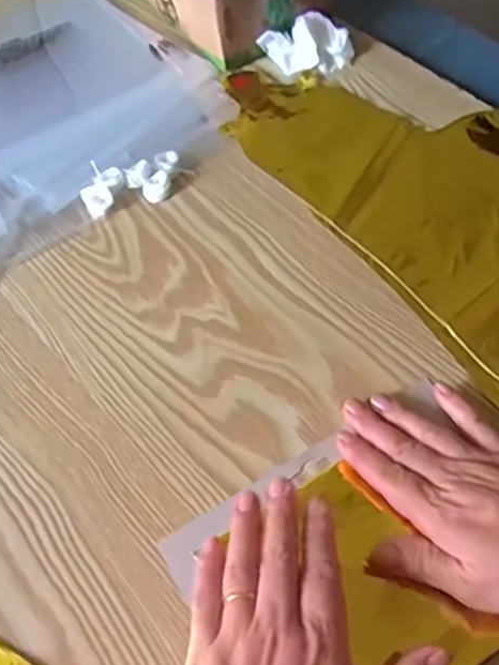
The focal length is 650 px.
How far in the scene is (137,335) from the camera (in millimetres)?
455

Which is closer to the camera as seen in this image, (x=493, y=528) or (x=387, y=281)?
(x=493, y=528)

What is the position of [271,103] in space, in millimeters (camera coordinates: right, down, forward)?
(20, -194, 567)

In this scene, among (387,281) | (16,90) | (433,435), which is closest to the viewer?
(433,435)

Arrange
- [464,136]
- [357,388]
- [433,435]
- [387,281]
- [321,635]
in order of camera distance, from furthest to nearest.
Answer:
[464,136] → [387,281] → [357,388] → [433,435] → [321,635]

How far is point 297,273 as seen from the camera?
18.44 inches

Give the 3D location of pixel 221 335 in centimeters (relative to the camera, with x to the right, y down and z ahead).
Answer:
(-1.9, 0.3, 44.7)

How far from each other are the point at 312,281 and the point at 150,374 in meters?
0.130

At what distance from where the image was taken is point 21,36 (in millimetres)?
672

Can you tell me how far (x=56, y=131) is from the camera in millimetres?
586

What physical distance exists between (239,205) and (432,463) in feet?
0.855

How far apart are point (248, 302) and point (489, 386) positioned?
0.564 ft

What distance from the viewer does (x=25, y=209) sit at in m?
0.532

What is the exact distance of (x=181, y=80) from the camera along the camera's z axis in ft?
1.972

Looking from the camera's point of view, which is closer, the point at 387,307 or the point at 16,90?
the point at 387,307

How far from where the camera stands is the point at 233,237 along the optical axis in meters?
0.496

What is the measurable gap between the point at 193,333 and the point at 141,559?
154 millimetres

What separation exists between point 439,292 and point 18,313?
0.295 metres

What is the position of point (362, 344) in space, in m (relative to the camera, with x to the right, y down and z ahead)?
(0.075, 0.008, 0.429)

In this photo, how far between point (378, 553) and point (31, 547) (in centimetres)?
19.8

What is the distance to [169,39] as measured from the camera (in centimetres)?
64.0

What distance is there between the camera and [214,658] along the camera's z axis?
0.288 metres

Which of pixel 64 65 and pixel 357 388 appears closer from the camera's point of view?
pixel 357 388
